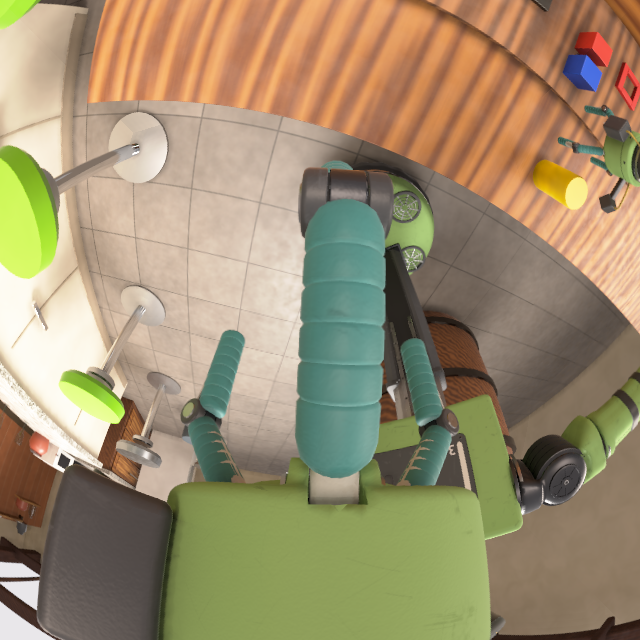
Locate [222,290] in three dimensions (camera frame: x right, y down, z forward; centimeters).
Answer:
(-58.9, -17.8, 159.3)

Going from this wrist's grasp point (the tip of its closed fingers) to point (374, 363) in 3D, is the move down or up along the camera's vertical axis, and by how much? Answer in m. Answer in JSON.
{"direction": "down", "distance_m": 0.016}

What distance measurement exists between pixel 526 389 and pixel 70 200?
13.952 feet

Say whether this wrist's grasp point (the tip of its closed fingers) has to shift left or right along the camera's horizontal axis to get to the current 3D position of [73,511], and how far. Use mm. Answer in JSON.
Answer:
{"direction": "left", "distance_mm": 43}

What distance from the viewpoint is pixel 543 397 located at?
256.7 cm

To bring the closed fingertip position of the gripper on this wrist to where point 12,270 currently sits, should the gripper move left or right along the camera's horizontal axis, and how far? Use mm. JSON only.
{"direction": "left", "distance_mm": 1012}

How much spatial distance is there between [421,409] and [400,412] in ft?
1.864

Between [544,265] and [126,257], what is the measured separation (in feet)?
8.761

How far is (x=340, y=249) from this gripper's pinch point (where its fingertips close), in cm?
9.1

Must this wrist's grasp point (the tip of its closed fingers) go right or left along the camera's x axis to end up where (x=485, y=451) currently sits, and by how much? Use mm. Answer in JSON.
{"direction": "right", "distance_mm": 235}

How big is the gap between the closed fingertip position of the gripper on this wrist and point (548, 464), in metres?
0.398

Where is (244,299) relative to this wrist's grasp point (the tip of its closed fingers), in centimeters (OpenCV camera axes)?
(-46.3, -11.5, 150.8)

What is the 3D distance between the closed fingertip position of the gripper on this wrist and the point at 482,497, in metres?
0.362

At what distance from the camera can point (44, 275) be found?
3.318 feet

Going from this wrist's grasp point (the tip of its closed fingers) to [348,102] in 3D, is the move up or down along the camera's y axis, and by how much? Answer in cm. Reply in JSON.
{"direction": "up", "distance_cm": 32.4}

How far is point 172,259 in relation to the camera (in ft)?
4.706

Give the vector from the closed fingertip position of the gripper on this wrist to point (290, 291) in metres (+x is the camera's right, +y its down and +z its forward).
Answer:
(-0.174, -0.156, 1.460)

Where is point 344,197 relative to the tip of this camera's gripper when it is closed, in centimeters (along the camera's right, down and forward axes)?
(0.1, -1.1, -8.8)

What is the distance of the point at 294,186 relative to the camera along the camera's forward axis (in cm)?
116.3

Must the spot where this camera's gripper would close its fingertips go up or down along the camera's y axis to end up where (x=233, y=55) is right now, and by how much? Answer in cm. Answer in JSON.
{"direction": "up", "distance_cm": 39.5}
